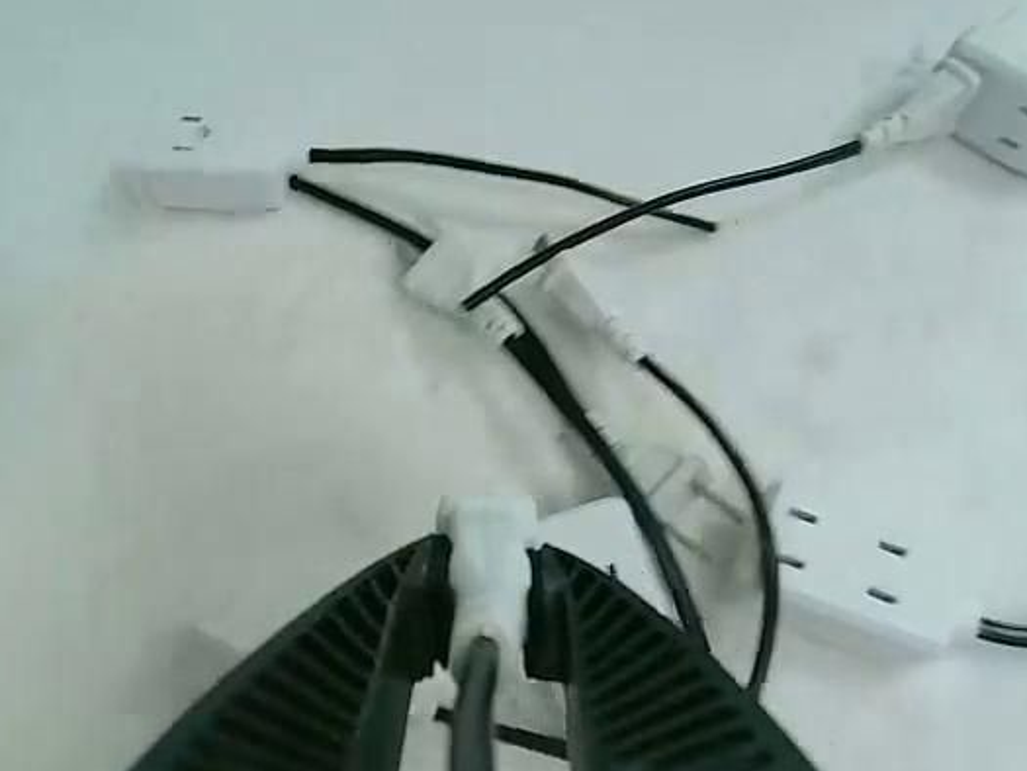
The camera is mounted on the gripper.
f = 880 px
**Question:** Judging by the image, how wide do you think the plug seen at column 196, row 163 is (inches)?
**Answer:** 1 inch wide.

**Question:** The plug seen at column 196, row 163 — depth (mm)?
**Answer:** About 261 millimetres.

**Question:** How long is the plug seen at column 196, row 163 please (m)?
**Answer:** I make the plug seen at column 196, row 163 about 0.04 metres.

